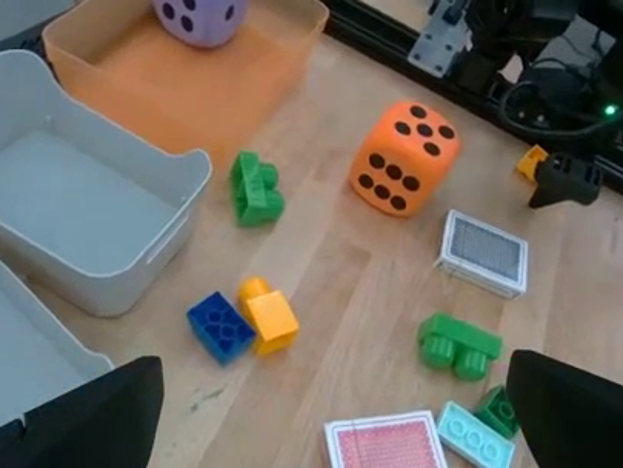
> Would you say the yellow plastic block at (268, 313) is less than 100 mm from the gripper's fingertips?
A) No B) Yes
A) No
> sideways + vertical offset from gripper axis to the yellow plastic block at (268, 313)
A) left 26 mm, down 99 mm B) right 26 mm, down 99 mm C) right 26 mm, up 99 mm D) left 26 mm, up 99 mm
A) left 26 mm, down 99 mm
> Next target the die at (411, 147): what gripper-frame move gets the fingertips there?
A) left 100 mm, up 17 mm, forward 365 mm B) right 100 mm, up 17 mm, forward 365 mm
B) right 100 mm, up 17 mm, forward 365 mm
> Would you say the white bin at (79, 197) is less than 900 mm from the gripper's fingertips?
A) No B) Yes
B) Yes
